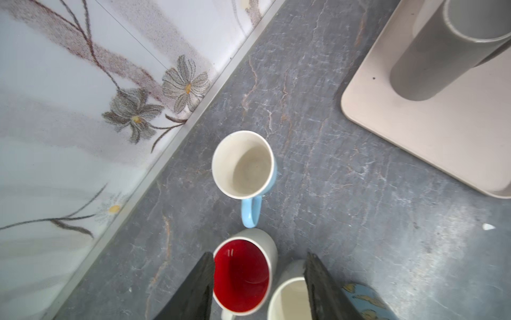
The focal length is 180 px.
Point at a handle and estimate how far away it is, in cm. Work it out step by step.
Pixel: (251, 204)
Opposite edges: (251, 198), (251, 227)
Span in the image = 227 − 198 = 29 px
Physical span ≈ 3.6 cm
Distance from the camera = focal length × physical span / span in the image = 180 × 3.6 / 29 = 22.3 cm
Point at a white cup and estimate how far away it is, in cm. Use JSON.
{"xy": [290, 307], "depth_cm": 20.9}
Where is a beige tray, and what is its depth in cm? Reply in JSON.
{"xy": [453, 129], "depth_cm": 27.9}
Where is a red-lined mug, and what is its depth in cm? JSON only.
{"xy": [242, 297], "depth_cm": 24.4}
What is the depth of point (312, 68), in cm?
34.7
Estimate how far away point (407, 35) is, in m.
0.320
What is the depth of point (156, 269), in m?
0.335
